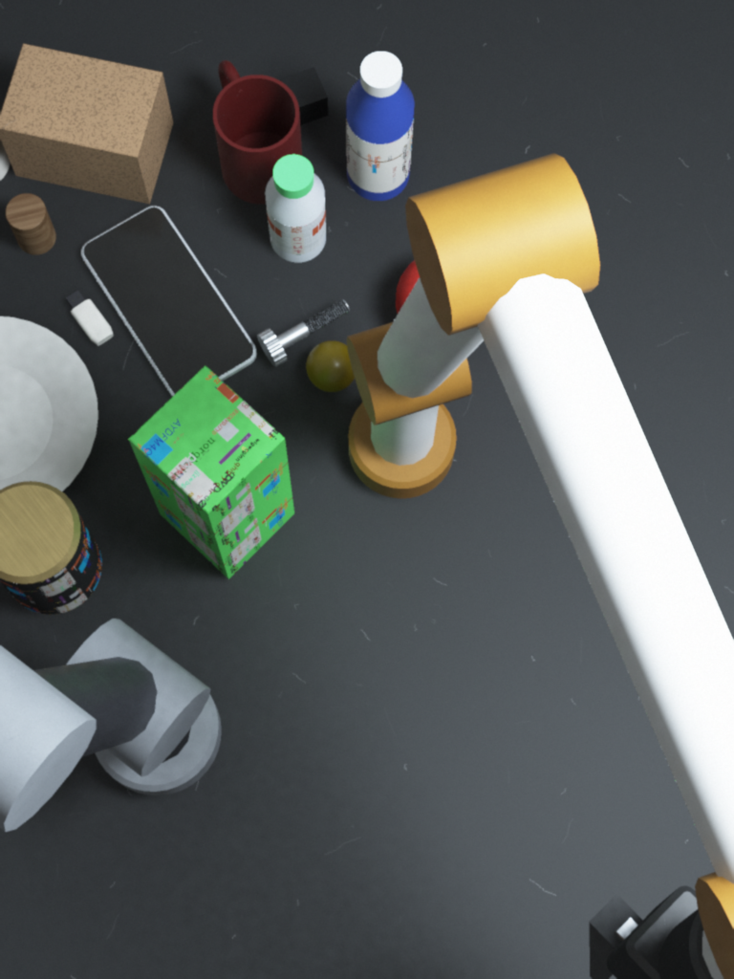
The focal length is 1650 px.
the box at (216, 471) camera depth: 1.08 meters
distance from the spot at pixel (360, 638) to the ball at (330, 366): 0.21 meters
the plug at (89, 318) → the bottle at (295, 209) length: 0.19 meters
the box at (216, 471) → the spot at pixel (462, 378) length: 0.17 meters
